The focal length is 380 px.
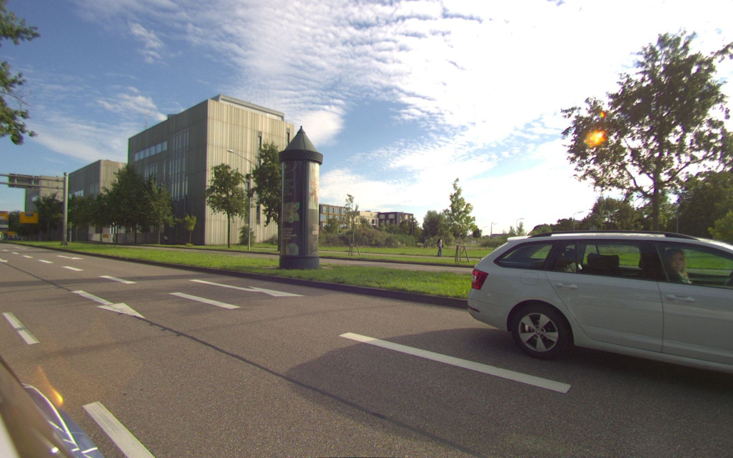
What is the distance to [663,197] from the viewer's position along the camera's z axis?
19441mm

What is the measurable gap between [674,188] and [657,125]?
3.09 m

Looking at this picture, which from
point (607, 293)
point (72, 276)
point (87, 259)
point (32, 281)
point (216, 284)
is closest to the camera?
point (607, 293)

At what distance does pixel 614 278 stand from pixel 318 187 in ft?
38.4

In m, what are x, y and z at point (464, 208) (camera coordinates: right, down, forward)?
(6.64, -1.18, 24.33)

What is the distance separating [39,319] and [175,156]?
2821 inches

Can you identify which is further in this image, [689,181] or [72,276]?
[689,181]

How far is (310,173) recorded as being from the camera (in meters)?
14.3

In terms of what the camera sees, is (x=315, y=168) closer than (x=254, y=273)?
No

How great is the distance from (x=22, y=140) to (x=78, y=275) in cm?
527

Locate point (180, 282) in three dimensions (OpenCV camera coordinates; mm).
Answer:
(-5589, 1655, 11826)

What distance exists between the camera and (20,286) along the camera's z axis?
1113 cm

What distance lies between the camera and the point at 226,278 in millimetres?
12840

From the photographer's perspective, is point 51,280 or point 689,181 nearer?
point 51,280

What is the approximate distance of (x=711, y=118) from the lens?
1541cm

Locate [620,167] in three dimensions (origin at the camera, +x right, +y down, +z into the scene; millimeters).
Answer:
(12520, -2805, 18348)

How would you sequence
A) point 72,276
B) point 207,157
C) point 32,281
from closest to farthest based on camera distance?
point 32,281
point 72,276
point 207,157

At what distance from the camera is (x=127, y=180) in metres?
62.2

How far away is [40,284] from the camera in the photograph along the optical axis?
1142cm

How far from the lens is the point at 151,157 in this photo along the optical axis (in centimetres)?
7829

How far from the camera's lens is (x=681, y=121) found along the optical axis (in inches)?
622

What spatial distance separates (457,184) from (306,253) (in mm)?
13795

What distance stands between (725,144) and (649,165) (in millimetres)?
2842
